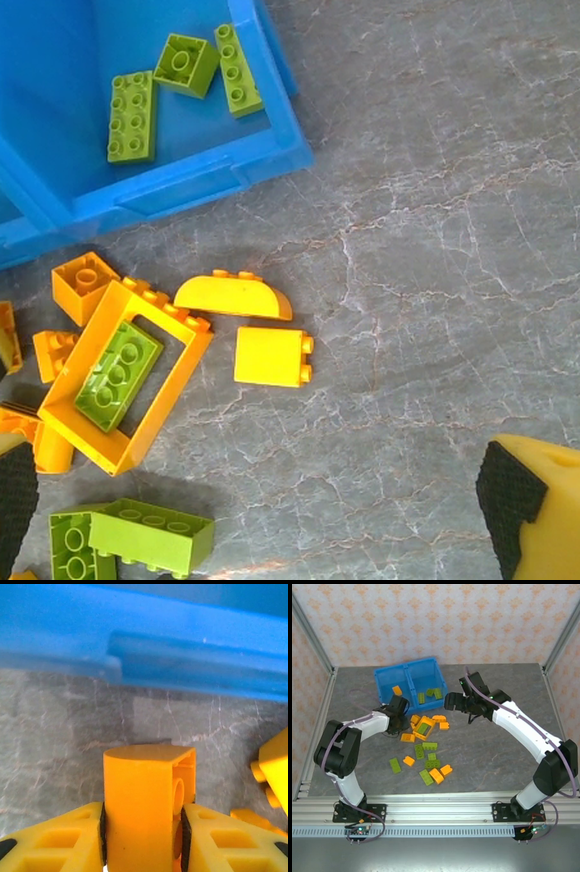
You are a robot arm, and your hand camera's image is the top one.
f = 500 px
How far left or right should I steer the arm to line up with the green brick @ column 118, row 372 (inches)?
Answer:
3.5 in left
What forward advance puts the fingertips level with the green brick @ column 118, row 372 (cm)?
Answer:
19.1 cm
